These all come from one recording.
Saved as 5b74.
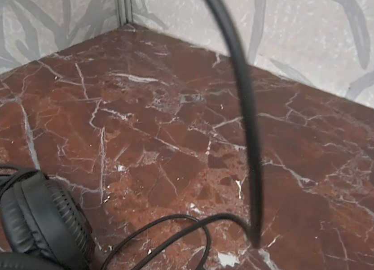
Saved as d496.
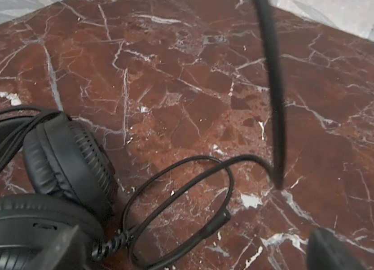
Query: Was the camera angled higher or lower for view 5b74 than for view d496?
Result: higher
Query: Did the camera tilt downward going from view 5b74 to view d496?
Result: yes
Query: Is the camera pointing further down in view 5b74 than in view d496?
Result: no
